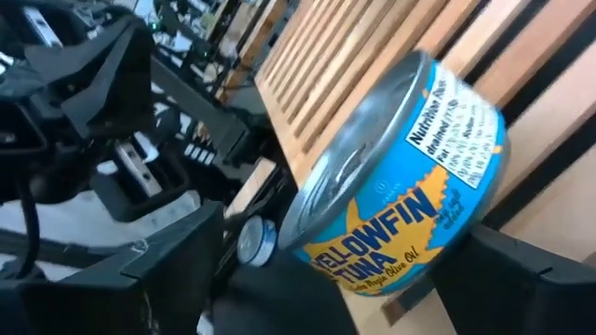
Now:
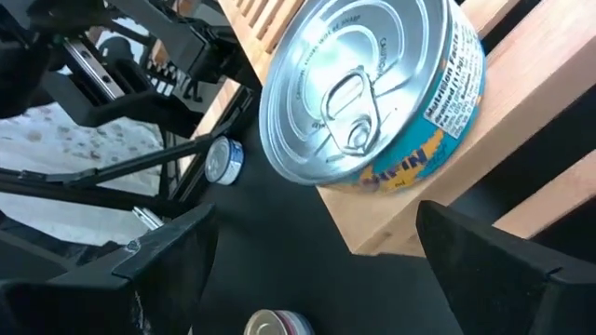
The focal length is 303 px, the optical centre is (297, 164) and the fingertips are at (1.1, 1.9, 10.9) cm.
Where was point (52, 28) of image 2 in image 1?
[106, 135]
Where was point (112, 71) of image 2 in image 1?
[152, 166]
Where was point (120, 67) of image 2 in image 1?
[160, 162]
